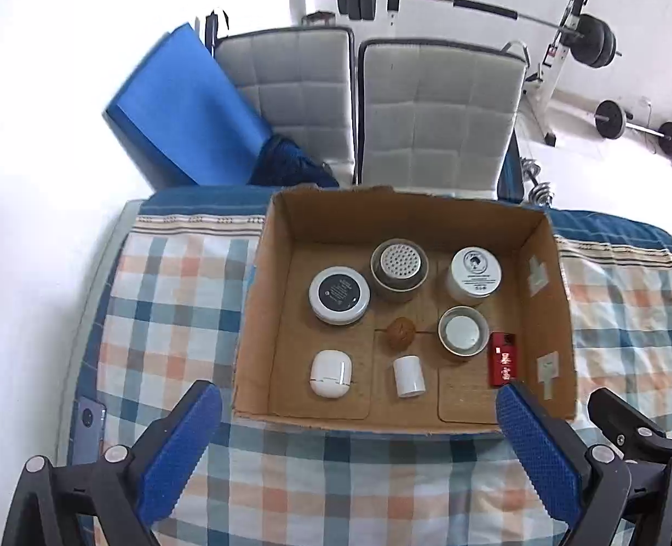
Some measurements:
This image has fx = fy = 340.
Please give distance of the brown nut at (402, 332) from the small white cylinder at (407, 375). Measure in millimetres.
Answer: The distance is about 56 millimetres.
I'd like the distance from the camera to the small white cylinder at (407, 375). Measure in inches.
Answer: Maybe 14.0 inches.
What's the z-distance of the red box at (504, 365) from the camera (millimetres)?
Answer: Roughly 364 millimetres.
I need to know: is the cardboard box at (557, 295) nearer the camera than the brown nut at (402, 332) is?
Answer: Yes.
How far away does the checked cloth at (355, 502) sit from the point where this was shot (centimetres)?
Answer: Around 31.5 centimetres.
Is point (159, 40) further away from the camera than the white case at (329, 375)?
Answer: Yes.
